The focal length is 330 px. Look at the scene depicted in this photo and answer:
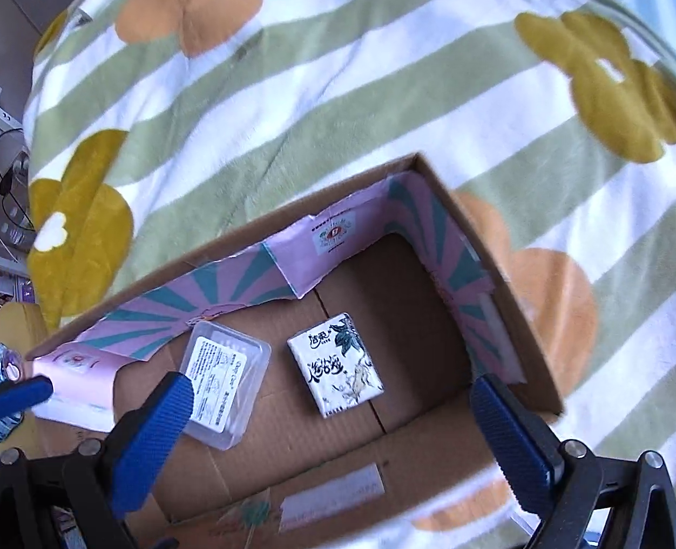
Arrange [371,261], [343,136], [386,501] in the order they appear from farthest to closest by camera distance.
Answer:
[343,136]
[371,261]
[386,501]

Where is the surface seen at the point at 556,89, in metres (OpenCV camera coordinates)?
(0.228, -0.193, 0.247)

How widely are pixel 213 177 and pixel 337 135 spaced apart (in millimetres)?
121

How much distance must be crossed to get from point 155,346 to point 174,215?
0.124 metres

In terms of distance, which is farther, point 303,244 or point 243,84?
point 243,84

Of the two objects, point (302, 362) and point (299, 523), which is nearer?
point (299, 523)

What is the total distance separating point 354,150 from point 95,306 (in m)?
0.235

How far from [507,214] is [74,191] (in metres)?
0.457

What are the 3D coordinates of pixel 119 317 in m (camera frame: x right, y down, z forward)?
(-0.140, 0.027, 0.178)

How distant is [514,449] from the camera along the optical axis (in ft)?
0.240

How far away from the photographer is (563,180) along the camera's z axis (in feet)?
0.797

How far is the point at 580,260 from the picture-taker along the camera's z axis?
23.5 cm

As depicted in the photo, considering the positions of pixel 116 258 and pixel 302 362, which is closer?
pixel 302 362

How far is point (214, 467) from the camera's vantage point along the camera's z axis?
227mm

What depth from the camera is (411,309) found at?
243 mm

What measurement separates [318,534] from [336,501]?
0.027 m

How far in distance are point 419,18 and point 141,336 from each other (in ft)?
1.395

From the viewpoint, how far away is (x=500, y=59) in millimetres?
261

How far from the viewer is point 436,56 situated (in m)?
0.279

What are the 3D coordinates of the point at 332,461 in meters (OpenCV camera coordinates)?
(-0.003, 0.133, 0.208)

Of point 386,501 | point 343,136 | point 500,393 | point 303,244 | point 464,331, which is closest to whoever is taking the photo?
point 500,393

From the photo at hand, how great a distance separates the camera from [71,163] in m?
0.303

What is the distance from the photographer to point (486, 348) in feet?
0.618
